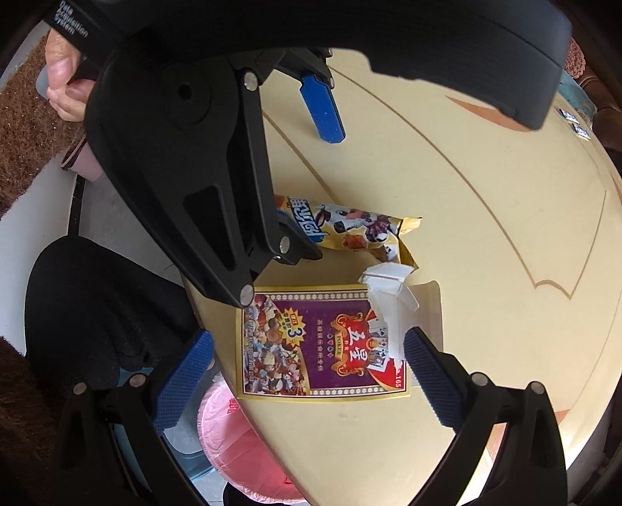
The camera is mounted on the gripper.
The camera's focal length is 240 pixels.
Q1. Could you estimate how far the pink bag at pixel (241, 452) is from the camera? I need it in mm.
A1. Approx. 332 mm.

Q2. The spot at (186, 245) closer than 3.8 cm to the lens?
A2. No.

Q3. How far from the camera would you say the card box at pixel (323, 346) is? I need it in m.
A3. Approx. 0.110 m.

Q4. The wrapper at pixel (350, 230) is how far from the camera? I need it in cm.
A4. Approx. 11.9 cm.

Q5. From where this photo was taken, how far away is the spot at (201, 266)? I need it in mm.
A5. Approx. 59 mm.

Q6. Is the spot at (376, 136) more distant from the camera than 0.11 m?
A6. Yes.

